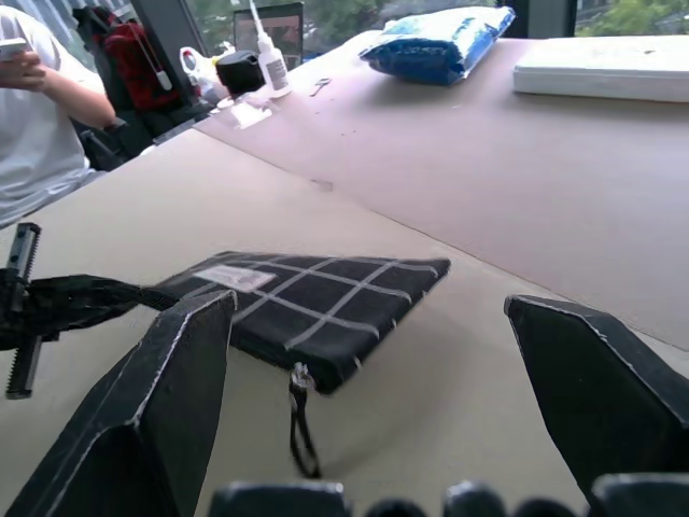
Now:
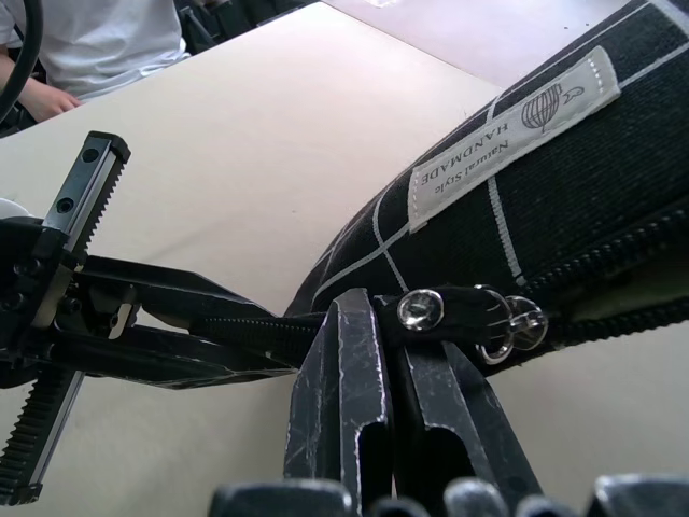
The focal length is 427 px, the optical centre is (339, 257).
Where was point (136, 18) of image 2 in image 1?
[40, 148]
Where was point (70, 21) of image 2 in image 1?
out of view
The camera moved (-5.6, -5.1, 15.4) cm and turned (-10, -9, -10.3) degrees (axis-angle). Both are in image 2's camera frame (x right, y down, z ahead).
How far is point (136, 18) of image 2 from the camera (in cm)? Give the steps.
Match in image 1: (40, 148)
Lens distortion: small
Corrected for the turn = (40, 148) rotated by (10, 9, 10.3) degrees = (143, 32)
Shift in y = 32 - 18 = 14 px
Pixels from centre = 32 - 257 = -225 px
Depth = (focal length * move down - pixels from centre * move ahead) / shift = (427 * (-5.1) - (-225) * 15.4) / 14 = (-2177.7 - (-3465)) / 14 = 1287.3 / 14 = 92.0 cm
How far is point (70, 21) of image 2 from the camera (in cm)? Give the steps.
Match in image 1: out of view, so can't triangulate
Depth by eye ≈ 86.5 cm
